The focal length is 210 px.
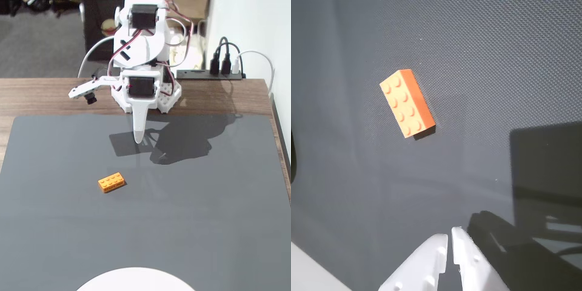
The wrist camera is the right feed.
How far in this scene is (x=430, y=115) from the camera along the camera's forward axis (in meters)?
0.124

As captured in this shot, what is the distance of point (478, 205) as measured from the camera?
126 millimetres

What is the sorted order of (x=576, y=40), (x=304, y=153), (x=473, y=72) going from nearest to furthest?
(x=576, y=40)
(x=473, y=72)
(x=304, y=153)

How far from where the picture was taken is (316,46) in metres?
0.164

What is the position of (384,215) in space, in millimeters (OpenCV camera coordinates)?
(-45, 61, 178)

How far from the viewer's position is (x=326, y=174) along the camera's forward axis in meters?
0.211

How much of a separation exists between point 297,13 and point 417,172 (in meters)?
0.157

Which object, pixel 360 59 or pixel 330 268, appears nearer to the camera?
pixel 360 59

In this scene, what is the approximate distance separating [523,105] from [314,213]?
0.270 meters

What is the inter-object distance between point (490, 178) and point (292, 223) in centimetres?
33.8

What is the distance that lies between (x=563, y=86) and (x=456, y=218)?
9.4cm

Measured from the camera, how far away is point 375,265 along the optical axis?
21.1 cm

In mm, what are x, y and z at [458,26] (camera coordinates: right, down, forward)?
(10, -56, 105)

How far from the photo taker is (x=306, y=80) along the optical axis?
7.22 inches

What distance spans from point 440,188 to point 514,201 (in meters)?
0.046

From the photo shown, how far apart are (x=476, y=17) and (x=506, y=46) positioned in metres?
0.019

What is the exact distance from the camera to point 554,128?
95 millimetres

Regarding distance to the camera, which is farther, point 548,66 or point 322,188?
point 322,188

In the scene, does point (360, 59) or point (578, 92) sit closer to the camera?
point (578, 92)

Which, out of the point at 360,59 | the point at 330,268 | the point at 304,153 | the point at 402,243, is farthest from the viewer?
the point at 330,268

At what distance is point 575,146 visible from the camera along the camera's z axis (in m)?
0.093

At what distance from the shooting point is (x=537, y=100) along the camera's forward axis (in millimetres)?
96

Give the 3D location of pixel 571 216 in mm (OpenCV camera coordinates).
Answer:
(63, 33, 101)
